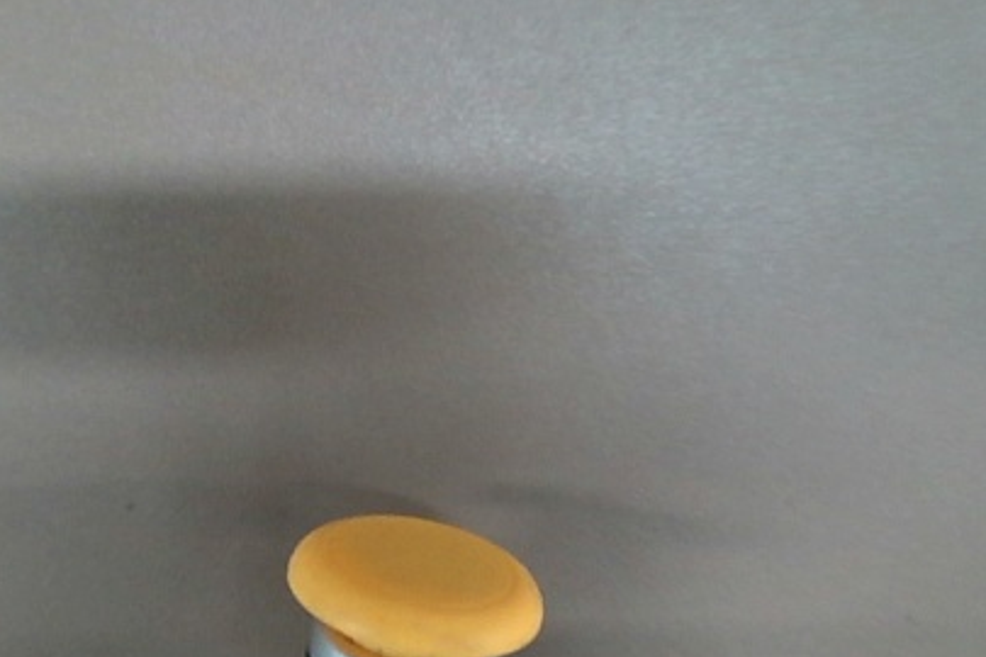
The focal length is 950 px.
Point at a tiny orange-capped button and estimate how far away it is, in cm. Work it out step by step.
Location: (417, 592)
Opposite edges: (290, 559), (540, 622)
Size in pixels = √((540 − 290)² + (622 − 559)²) = 258 px
Real size ≈ 3.9 cm
Depth = focal length × real size ÷ size in pixels = 950 × 3.9 ÷ 258 = 14.4 cm
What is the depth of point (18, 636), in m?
0.186
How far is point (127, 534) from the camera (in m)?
0.180
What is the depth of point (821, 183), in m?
0.163
